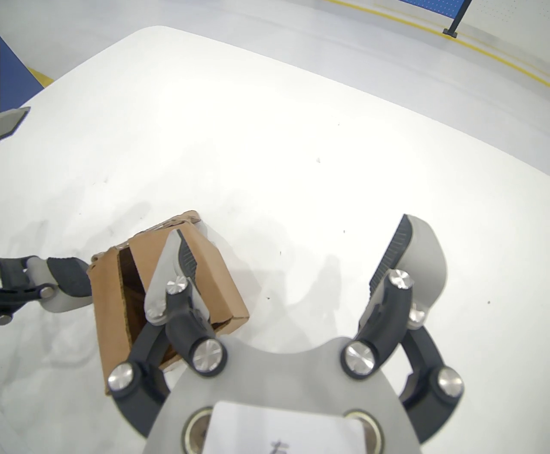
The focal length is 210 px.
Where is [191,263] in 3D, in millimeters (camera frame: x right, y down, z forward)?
(-42, 25, 100)

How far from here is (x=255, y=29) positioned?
1.84 m

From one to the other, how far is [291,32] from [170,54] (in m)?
2.01

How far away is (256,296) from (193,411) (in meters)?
0.15

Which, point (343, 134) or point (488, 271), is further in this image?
point (343, 134)

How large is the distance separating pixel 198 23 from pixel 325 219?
2.54 meters

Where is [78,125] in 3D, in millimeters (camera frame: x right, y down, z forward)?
(-305, -131, 294)

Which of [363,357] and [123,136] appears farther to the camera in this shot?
[123,136]

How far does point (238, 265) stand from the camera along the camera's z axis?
0.21 metres

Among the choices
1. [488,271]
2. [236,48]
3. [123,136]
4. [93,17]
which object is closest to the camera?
[488,271]

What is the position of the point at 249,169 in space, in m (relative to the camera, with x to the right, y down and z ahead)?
(-0.035, -0.056, 0.268)

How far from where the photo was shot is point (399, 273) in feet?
0.25

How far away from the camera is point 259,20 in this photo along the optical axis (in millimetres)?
1925

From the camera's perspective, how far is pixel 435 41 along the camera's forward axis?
76.00 inches

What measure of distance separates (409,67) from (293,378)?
91.18 inches

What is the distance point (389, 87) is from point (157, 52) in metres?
1.68

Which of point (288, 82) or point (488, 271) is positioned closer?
point (488, 271)

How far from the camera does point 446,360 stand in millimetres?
177

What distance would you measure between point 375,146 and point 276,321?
10.40 inches

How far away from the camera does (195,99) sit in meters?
0.33

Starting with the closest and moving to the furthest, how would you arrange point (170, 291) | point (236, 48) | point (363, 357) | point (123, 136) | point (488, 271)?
point (363, 357), point (170, 291), point (488, 271), point (123, 136), point (236, 48)

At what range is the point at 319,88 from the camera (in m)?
0.35

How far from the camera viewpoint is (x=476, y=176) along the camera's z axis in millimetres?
279
